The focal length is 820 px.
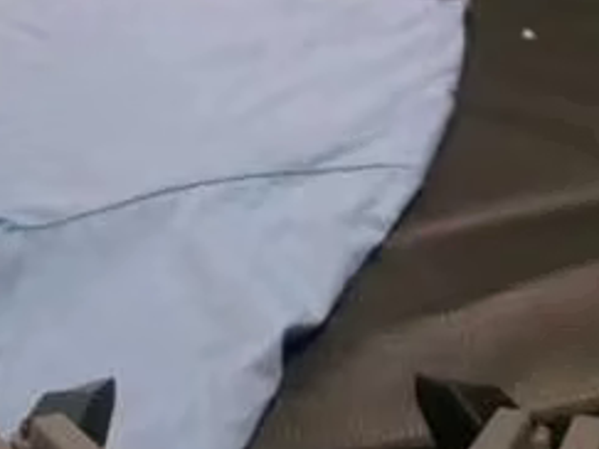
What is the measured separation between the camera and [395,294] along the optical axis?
0.972 ft

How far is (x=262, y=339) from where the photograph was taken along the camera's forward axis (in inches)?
11.05

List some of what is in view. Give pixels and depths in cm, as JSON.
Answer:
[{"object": "pale light-blue T-shirt", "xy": [6, 109], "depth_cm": 38.5}]

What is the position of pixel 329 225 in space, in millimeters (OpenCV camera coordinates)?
(11, 0, 318)

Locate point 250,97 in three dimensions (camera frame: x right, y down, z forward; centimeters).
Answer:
(-2.4, -6.0, 37.9)

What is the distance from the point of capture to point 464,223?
31.7cm

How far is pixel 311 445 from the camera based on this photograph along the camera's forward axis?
25.8 cm

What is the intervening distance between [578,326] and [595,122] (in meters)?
0.108

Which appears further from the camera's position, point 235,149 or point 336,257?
point 235,149

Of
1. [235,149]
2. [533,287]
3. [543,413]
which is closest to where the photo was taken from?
[543,413]

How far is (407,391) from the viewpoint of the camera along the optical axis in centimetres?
26.9

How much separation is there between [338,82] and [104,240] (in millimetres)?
135

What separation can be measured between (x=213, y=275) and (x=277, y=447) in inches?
2.89

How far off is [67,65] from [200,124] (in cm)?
9.3

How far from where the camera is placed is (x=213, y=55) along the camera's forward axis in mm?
404

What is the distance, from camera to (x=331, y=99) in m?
0.373

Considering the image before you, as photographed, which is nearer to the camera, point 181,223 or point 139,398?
point 139,398

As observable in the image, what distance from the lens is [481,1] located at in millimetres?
421
